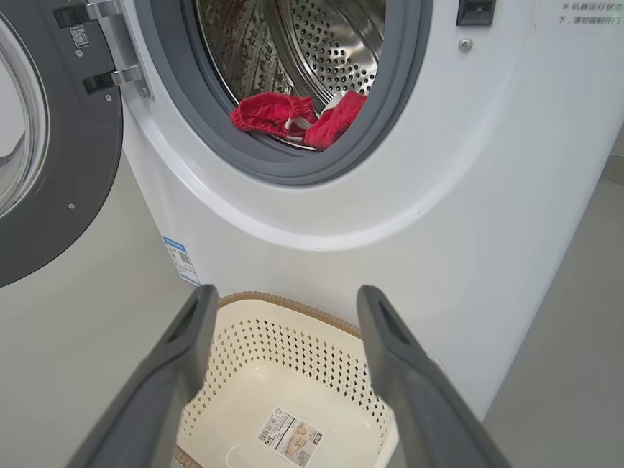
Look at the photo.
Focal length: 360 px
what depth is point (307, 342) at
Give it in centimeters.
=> 50.4 cm.
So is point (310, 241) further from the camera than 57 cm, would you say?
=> Nope.
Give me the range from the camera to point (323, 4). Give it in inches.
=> 23.4 in.
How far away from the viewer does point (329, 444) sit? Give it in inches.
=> 17.8 in.
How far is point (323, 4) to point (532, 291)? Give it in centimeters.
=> 54.4 cm.
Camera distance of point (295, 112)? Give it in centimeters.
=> 45.5 cm.
